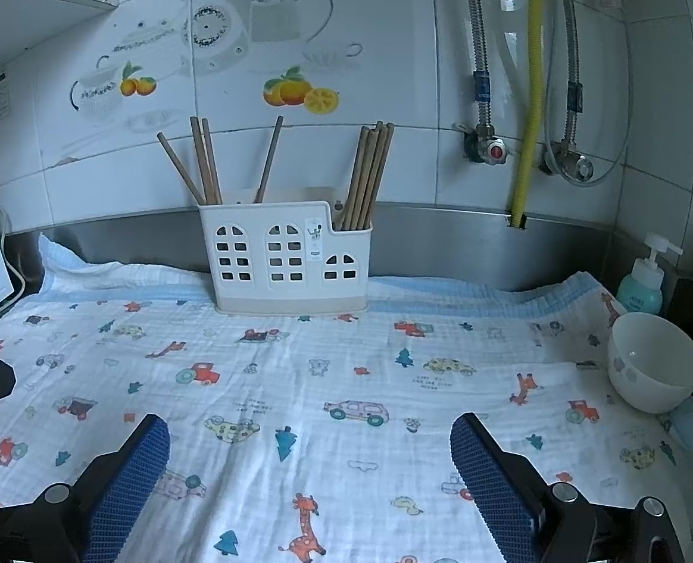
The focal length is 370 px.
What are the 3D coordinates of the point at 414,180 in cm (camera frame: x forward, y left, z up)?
(48.8, -9.4, 13.9)

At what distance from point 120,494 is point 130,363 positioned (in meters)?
0.334

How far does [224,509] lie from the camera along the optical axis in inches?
8.07

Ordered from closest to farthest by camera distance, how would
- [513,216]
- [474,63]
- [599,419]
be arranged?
1. [599,419]
2. [474,63]
3. [513,216]

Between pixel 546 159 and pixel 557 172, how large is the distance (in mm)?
23

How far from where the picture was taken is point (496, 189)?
485 mm

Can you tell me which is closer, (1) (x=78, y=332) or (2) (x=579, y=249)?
(1) (x=78, y=332)

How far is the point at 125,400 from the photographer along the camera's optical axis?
29.2 cm

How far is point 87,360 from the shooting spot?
0.340 meters

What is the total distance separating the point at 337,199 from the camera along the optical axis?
44.0 cm

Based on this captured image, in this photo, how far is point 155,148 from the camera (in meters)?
0.468

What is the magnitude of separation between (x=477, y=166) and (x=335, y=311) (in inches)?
11.08

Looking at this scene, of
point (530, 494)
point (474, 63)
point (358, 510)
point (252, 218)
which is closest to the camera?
point (530, 494)

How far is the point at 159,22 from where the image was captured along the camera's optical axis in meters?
0.380

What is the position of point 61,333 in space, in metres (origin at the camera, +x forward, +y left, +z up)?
(0.389, 0.391, -0.063)

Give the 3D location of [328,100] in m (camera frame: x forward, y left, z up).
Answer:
(0.443, 0.019, 0.240)

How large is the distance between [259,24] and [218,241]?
30.5cm

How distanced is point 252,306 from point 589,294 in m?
0.430

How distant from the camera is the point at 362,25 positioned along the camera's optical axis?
0.396 m

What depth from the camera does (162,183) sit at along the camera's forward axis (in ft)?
1.611

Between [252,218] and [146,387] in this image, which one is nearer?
[146,387]

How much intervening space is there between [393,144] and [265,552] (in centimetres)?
46.9
